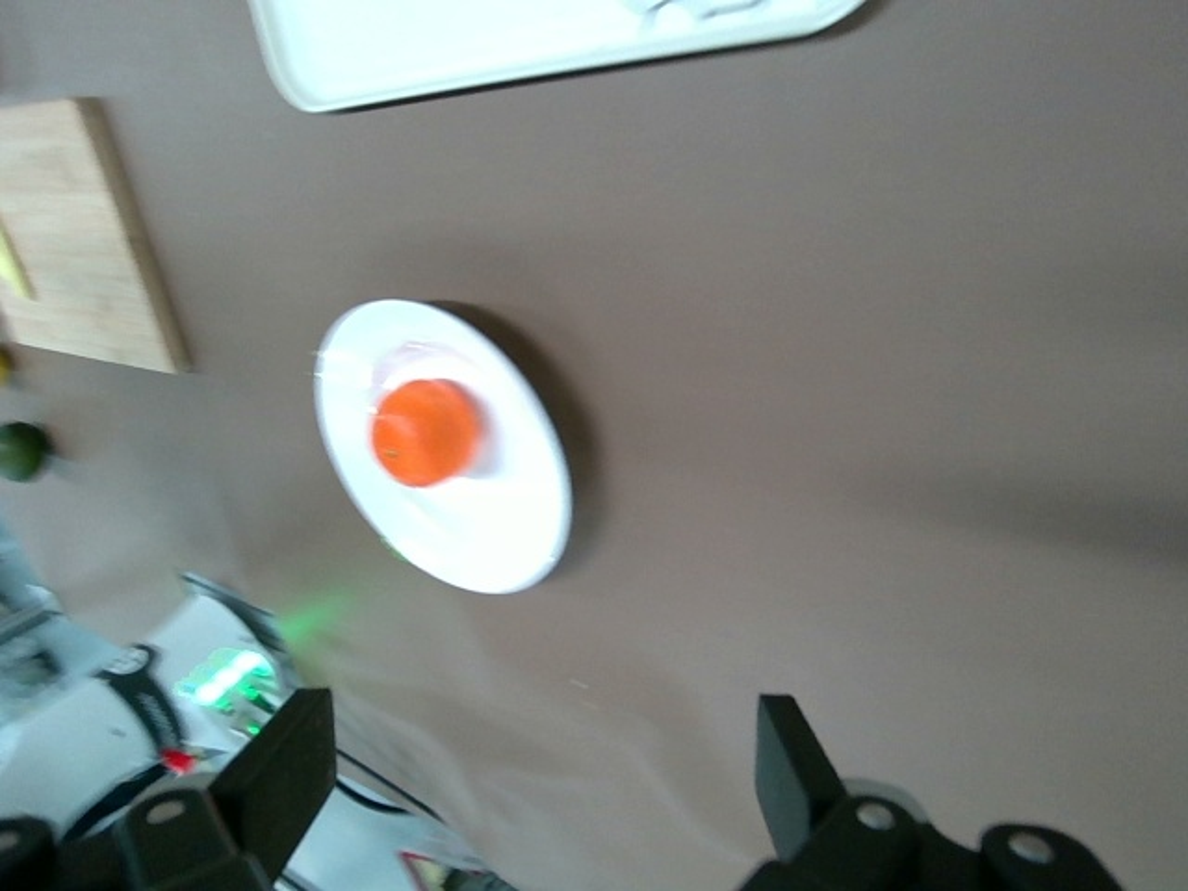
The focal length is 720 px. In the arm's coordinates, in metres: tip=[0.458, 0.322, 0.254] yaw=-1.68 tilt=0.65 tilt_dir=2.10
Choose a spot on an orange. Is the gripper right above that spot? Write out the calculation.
Orange: pixel (427, 427)
Going straight down, the gripper lands at: (837, 362)
Error right in the picture ≈ -0.236 m
Error up in the picture ≈ -0.072 m
Picture right, in the arm's axes = (cos(yaw), sin(yaw)) = (cos(-1.68), sin(-1.68)) = (-0.109, -0.994)
Picture up, in the arm's axes = (-sin(yaw), cos(yaw)) = (0.994, -0.109)
Move = error right × picture right + error up × picture up = -0.236 × (-0.109, -0.994) + (-0.072) × (0.994, -0.109) = (-0.046, 0.242) m
Target = tip + move = (0.458, 0.322) + (-0.046, 0.242) = (0.412, 0.564) m
Distance to move = √((-0.046)² + 0.242²) = 0.246 m
Lined up (within 0.02 m)? 0.246 ≥ 0.02, so no
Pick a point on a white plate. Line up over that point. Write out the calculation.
White plate: pixel (485, 529)
Going straight down, the gripper lands at: (837, 362)
Error right in the picture ≈ -0.229 m
Error up in the picture ≈ -0.170 m
Picture right, in the arm's axes = (cos(yaw), sin(yaw)) = (cos(-1.68), sin(-1.68)) = (-0.109, -0.994)
Picture up, in the arm's axes = (-sin(yaw), cos(yaw)) = (0.994, -0.109)
Move = error right × picture right + error up × picture up = -0.229 × (-0.109, -0.994) + (-0.170) × (0.994, -0.109) = (-0.144, 0.246) m
Target = tip + move = (0.458, 0.322) + (-0.144, 0.246) = (0.314, 0.568) m
Distance to move = √((-0.144)² + 0.246²) = 0.285 m
Lined up before the move (within 0.02 m)? 0.285 ≥ 0.02, so no
